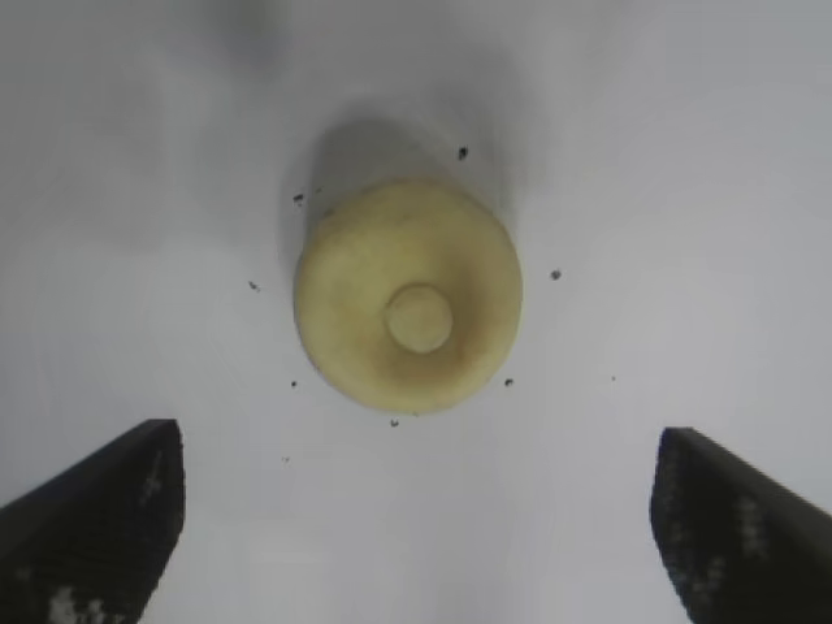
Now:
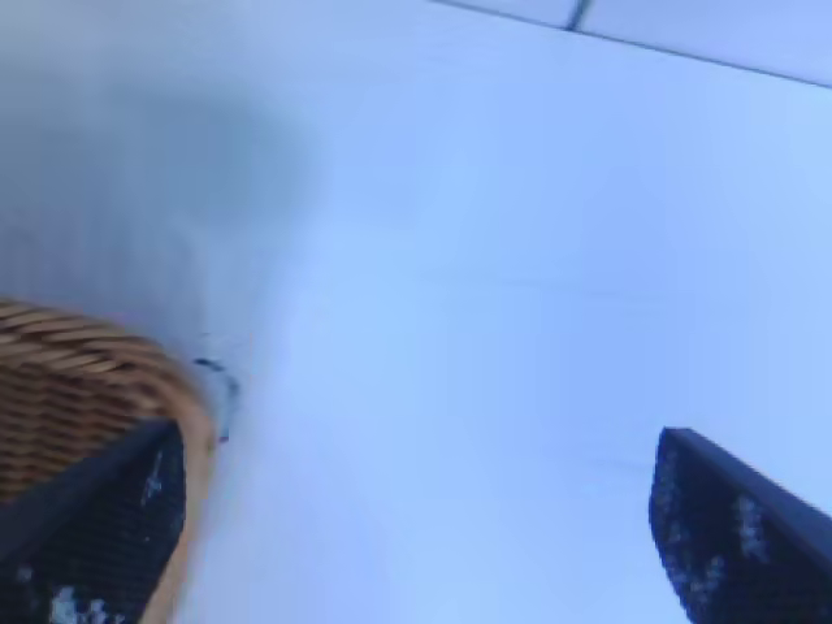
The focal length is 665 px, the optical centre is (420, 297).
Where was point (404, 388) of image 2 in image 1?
out of view
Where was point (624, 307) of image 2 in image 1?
out of view
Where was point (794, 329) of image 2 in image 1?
out of view
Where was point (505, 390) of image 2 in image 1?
out of view
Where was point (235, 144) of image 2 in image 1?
out of view
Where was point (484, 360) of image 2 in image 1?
out of view
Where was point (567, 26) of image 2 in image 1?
out of view
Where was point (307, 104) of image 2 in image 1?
out of view
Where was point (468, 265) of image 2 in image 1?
out of view
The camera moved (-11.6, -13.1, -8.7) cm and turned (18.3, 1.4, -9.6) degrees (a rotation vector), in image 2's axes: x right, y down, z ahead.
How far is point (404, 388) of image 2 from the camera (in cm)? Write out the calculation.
Match in image 1: out of view, so can't triangulate
Depth ≈ 26.9 cm
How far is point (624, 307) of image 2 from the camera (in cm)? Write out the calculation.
Match in image 1: out of view, so can't triangulate
Depth ≈ 26.9 cm
